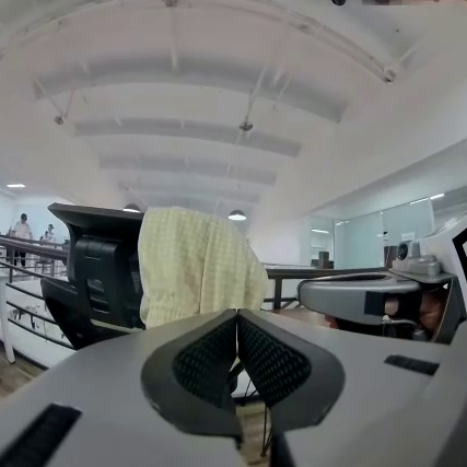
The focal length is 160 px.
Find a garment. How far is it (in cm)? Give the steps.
Location: (197, 267)
Edges: (139, 268), (262, 263)
Apparent span = √((262 − 139)² + (268 − 263)²) = 123 px
True span ≈ 12.1 cm
Distance from the camera = focal length × true span / apparent span = 160 × 12.1 / 123 = 15.7 cm
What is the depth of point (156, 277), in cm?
12.9
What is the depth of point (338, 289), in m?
0.12
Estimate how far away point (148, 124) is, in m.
2.82
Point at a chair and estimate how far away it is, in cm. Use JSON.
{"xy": [98, 265], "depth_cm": 15.5}
